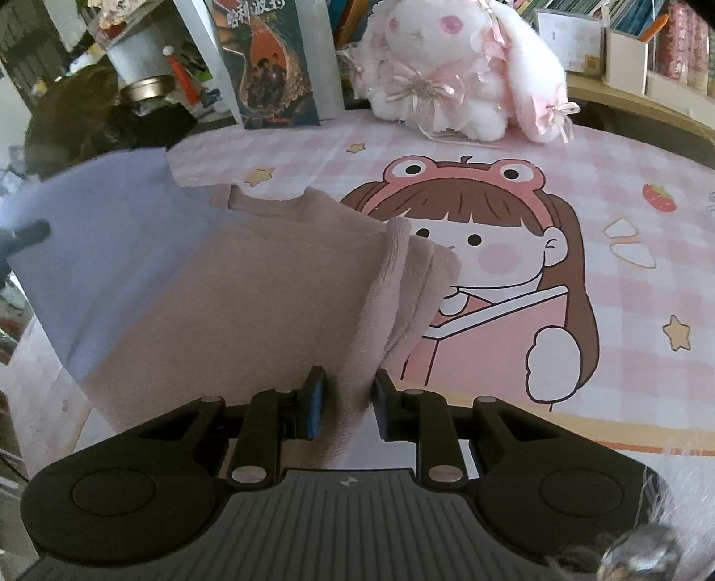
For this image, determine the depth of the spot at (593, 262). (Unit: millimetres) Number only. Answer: 171
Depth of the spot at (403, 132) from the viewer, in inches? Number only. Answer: 12.3
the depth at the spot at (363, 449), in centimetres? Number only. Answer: 13.8
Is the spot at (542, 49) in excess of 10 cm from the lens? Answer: yes
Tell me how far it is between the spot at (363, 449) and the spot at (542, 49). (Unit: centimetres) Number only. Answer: 32.6
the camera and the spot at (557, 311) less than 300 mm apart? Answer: yes
